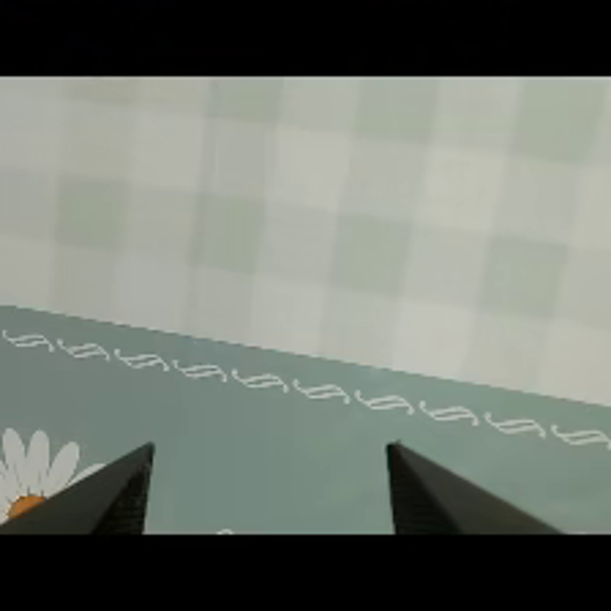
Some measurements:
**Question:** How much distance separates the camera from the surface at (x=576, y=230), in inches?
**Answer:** 12.4 inches

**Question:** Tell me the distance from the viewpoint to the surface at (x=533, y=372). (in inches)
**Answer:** 13.0 inches

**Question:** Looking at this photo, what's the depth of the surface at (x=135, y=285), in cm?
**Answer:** 35.2 centimetres

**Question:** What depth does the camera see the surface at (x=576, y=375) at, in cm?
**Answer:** 32.6 centimetres

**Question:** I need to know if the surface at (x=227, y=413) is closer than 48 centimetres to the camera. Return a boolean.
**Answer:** true

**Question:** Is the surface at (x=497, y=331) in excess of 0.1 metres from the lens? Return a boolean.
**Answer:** true

